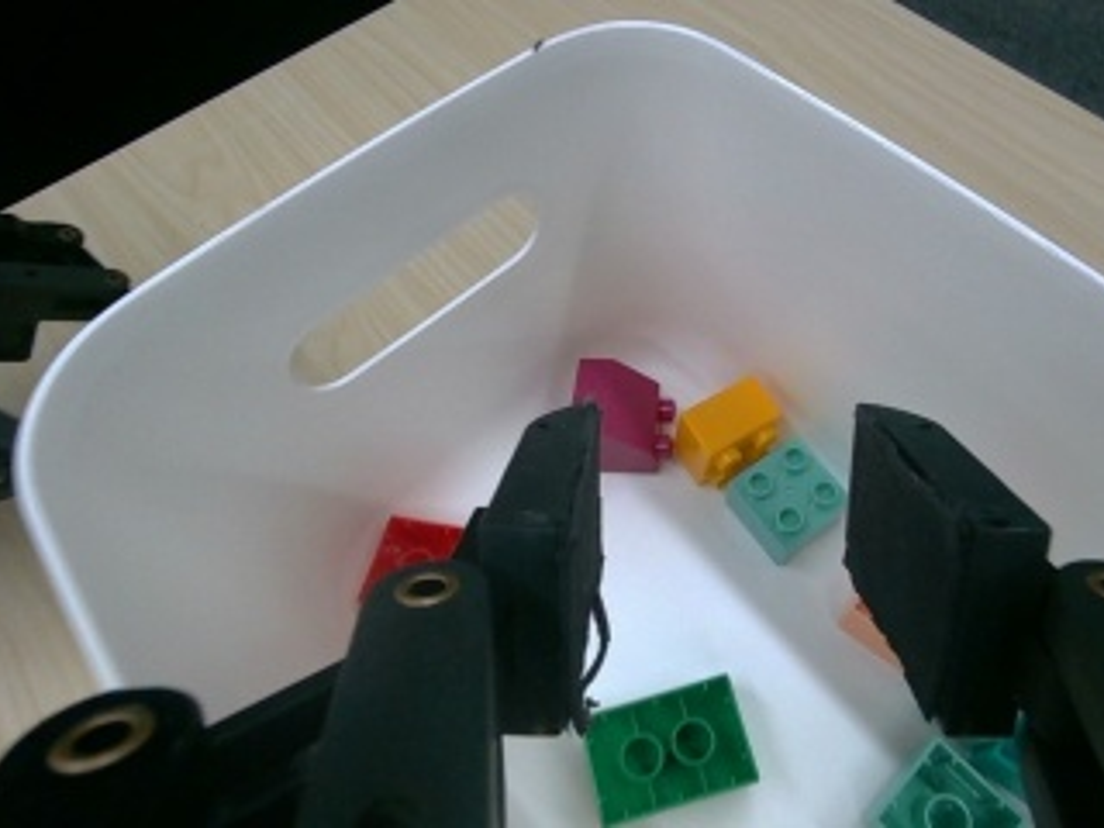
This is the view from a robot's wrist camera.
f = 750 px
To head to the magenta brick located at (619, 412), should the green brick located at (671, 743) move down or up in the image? Up.
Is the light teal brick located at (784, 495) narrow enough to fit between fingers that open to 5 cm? Yes.
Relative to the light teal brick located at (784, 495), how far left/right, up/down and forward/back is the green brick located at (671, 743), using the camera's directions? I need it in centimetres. Left: 4.1 cm, down: 7.0 cm, back: 4.2 cm.
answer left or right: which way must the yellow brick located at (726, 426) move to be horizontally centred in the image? Left.
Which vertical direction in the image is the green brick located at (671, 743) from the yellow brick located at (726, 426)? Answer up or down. Down.
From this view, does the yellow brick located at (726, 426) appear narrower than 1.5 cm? No.
